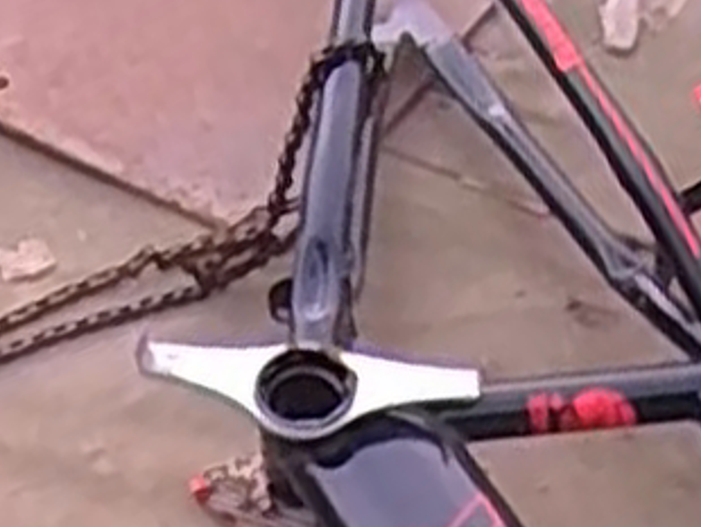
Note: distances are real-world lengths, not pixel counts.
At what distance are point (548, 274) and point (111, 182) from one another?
0.825ft

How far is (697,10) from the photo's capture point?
106.4 centimetres

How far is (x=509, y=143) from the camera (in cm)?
96.1

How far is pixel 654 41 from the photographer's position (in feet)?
3.447

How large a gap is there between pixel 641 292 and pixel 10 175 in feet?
1.192

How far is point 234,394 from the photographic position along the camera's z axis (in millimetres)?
778

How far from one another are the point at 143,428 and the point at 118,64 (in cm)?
26.5

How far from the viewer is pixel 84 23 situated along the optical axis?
1047 mm

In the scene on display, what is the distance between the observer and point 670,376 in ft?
2.586

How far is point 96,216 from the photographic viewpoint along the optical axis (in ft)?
3.138

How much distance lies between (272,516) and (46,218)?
0.249 meters

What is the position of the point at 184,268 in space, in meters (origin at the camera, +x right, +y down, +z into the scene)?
(-0.089, 0.002, 0.919)

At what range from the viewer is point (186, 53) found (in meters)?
1.039

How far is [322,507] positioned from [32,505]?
0.514 ft

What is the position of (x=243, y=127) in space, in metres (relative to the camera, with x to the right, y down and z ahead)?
(-0.063, -0.079, 1.004)

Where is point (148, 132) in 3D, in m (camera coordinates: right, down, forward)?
(-0.120, -0.077, 1.010)

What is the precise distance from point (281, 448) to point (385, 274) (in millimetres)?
166

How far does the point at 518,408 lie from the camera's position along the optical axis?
0.787 m
